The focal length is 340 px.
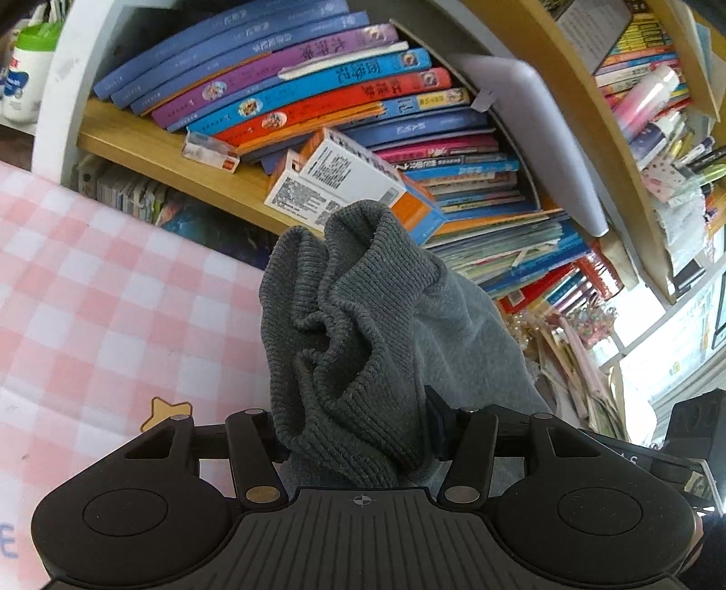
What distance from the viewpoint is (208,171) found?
0.837 ft

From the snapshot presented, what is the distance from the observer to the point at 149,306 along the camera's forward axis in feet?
0.631

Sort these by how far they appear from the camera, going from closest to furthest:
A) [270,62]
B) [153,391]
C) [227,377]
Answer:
[153,391], [227,377], [270,62]

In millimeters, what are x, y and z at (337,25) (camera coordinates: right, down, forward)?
(-23, -252, 217)

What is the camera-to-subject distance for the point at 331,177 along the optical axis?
268 mm

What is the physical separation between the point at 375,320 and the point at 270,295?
3.9 centimetres

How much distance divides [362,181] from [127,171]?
0.242 metres

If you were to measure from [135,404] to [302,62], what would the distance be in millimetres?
289

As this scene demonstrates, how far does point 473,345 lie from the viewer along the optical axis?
0.154 metres

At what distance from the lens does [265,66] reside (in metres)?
0.231

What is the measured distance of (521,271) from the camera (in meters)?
0.479

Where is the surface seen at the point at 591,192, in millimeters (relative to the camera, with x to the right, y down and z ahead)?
(213, -114, 253)

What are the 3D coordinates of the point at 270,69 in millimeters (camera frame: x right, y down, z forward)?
(-82, -214, 233)

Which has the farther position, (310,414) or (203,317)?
(203,317)

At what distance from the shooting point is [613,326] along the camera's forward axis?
573mm

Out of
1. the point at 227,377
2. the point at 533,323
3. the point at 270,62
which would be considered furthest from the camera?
the point at 533,323

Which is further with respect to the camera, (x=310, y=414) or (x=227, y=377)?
(x=227, y=377)

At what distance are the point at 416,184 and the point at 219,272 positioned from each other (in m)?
0.212

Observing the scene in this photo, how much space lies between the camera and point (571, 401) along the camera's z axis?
17.01 inches

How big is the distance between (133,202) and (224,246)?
110 mm

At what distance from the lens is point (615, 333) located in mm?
591

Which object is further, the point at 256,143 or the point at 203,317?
the point at 256,143

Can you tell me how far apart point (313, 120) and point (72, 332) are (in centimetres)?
26.4
